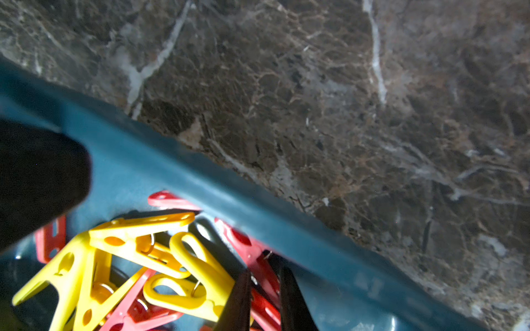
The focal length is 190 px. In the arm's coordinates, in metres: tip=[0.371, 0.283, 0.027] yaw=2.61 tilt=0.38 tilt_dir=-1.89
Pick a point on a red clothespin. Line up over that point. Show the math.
Red clothespin: at (262, 275)
Spot straight below the gripper: (263, 276)
Gap right in the picture ≈ -0.001 m
Gap up in the picture ≈ 0.001 m
Picture right, in the arm's axes = (cos(yaw), sin(yaw)) = (cos(2.61), sin(2.61)) = (-0.862, 0.507)
Picture up, in the arm's axes = (-sin(yaw), cos(yaw)) = (-0.507, -0.862)
Move = gap right * picture right + gap up * picture up = -0.001 * (-0.862, 0.507) + 0.001 * (-0.507, -0.862) = (0.000, -0.001) m
New position = tip + move = (0.371, 0.283) + (0.000, -0.001) = (0.371, 0.282) m
Distance to move = sqrt(0.000^2 + (-0.001)^2) = 0.001 m
Lined up before the move (within 0.02 m)? 0.001 < 0.02, so yes
